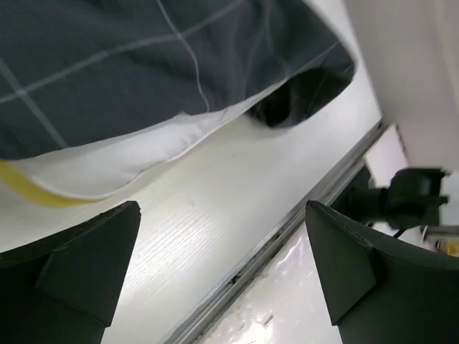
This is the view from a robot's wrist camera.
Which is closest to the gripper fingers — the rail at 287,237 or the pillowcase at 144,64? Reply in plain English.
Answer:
The hand is nearer to either the rail at 287,237 or the pillowcase at 144,64, and that one is the pillowcase.
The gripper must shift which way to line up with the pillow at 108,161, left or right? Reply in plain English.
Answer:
For alignment with the pillow at 108,161, the direction of travel is left.
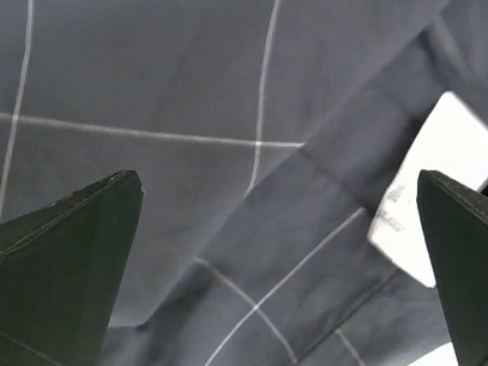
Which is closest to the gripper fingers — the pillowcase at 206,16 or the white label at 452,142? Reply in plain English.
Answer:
The hand is nearer to either the pillowcase at 206,16 or the white label at 452,142, and that one is the pillowcase.
